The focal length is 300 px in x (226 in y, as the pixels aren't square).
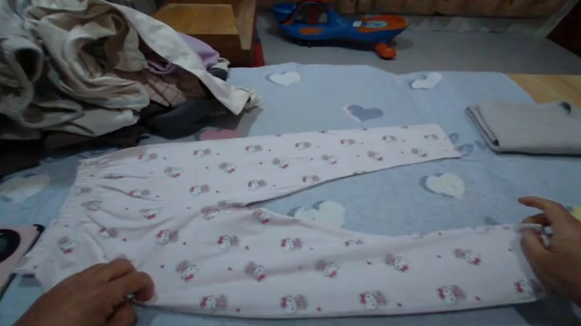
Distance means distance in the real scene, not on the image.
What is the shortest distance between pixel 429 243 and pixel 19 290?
463mm

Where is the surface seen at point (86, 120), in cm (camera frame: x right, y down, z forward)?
(-29.9, -8.4, 45.1)

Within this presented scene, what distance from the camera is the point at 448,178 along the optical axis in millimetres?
467

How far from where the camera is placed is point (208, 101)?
0.507 meters

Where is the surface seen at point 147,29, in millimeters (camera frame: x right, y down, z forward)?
(-204, -255, 416)

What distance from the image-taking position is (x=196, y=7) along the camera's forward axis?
0.812 m

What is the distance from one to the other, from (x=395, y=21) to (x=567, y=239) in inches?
72.83

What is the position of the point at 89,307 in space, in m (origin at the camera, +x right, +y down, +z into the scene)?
(-0.165, 0.156, 0.273)

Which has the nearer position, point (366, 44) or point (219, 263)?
point (219, 263)

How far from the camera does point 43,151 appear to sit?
1.533 ft

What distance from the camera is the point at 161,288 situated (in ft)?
1.141

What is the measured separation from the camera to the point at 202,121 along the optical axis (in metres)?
0.529

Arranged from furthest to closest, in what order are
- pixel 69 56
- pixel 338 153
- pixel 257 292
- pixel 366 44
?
pixel 366 44 > pixel 338 153 > pixel 69 56 > pixel 257 292

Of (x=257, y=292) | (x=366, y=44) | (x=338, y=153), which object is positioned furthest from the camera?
(x=366, y=44)

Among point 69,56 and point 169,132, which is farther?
point 169,132

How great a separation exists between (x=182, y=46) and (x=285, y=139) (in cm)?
24.8

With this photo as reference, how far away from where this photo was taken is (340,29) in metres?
1.717

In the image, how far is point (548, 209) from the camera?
1.056 ft

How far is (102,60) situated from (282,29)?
170.1cm

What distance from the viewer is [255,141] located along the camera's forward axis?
0.516 metres

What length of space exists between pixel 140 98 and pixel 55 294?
32.7 cm

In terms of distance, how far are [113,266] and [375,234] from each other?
294 millimetres
